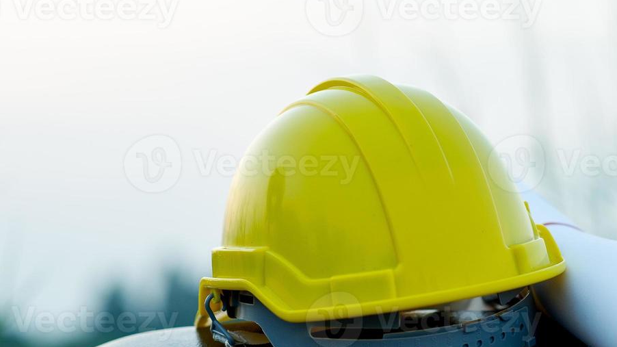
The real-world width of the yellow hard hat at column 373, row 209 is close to 9.5 inches.
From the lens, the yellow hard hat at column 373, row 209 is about 27.4 inches away.
